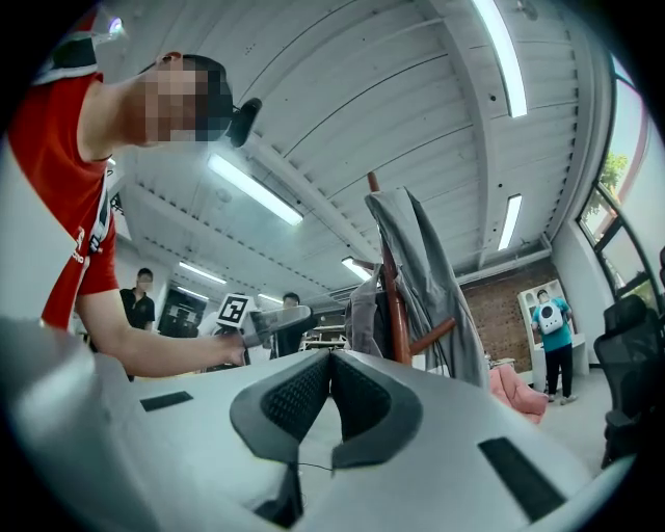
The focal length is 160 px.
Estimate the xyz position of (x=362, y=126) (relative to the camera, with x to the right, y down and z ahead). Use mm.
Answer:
(268, -1287, 1153)

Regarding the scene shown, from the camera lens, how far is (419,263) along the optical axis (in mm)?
272

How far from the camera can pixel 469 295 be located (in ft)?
9.100

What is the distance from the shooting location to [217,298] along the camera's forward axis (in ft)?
14.077

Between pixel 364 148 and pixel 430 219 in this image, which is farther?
pixel 430 219

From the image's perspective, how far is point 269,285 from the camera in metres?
4.338

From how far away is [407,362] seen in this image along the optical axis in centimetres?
22.3

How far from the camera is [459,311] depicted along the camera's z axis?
0.722ft

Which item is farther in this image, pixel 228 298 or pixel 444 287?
pixel 228 298

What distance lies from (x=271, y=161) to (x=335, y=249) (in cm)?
179.9

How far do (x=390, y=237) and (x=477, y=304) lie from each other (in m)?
3.814

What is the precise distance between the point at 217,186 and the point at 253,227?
83.7cm

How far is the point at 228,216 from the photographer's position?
7.098 feet

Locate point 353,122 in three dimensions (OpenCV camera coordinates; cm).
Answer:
(18.9, -130.9, 112.8)

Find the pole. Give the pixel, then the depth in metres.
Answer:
[393, 302], 0.282 metres

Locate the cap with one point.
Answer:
[217, 99]

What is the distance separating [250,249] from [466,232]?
3955 mm

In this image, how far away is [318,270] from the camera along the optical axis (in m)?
3.559

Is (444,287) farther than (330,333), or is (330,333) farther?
(330,333)
